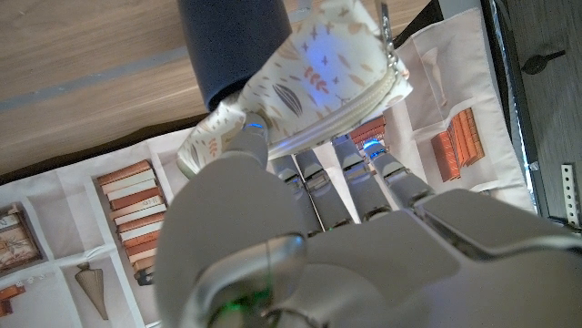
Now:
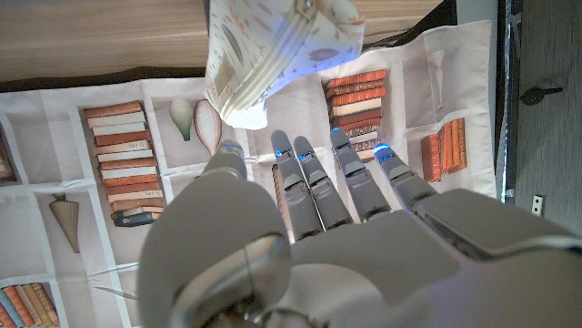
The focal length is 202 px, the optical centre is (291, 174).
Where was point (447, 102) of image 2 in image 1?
[450, 96]
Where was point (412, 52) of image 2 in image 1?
[404, 56]
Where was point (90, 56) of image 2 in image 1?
[97, 129]
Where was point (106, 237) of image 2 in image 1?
[132, 298]
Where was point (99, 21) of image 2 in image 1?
[102, 100]
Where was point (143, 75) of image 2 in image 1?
[148, 134]
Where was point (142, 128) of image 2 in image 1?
[153, 185]
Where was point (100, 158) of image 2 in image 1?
[117, 221]
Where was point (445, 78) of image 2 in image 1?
[443, 74]
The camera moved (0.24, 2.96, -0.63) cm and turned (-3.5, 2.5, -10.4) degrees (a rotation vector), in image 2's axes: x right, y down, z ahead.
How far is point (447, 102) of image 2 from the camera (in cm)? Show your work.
In image 1: (450, 96)
Lens distortion: small, but non-square pixels can throw off triangulation
Depth by eye ≈ 49.3 cm
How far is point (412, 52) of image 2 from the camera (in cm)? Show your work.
In image 1: (404, 56)
Lens distortion: small, but non-square pixels can throw off triangulation
Depth by eye ≈ 44.6 cm
